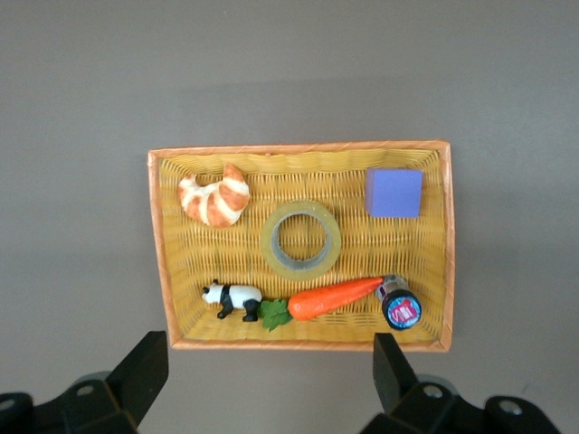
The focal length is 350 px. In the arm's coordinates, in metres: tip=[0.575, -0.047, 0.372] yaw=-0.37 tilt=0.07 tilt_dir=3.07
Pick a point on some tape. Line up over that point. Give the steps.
Tape: at (292, 268)
Spot straight below the gripper: (303, 234)
Offset right in the picture ≈ -0.015 m
Offset up in the picture ≈ -0.042 m
Picture right, in the arm's axes = (cos(yaw), sin(yaw)) = (cos(-0.37), sin(-0.37)) = (0.932, -0.362)
Picture up, in the arm's axes = (-sin(yaw), cos(yaw)) = (0.362, 0.932)
Move = offset right * picture right + offset up * picture up = -0.015 * (0.932, -0.362) + (-0.042) * (0.362, 0.932) = (-0.029, -0.034) m
Target = tip + move = (0.575, -0.047) + (-0.029, -0.034) = (0.546, -0.081) m
Distance to move = sqrt((-0.029)^2 + (-0.034)^2) = 0.045 m
Lined up before moving (within 0.02 m)? 0.045 >= 0.02, so no
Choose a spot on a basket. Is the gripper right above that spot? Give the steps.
Basket: at (324, 174)
Spot straight below the gripper: (303, 234)
Offset right in the picture ≈ 0.032 m
Offset up in the picture ≈ 0.090 m
Picture right, in the arm's axes = (cos(yaw), sin(yaw)) = (cos(-0.37), sin(-0.37)) = (0.932, -0.362)
Picture up, in the arm's axes = (-sin(yaw), cos(yaw)) = (0.362, 0.932)
Move = offset right * picture right + offset up * picture up = 0.032 * (0.932, -0.362) + 0.090 * (0.362, 0.932) = (0.062, 0.072) m
Target = tip + move = (0.575, -0.047) + (0.062, 0.072) = (0.637, 0.025) m
Distance to move = sqrt(0.062^2 + 0.072^2) = 0.095 m
Lined up (within 0.02 m)? 0.095 >= 0.02, so no
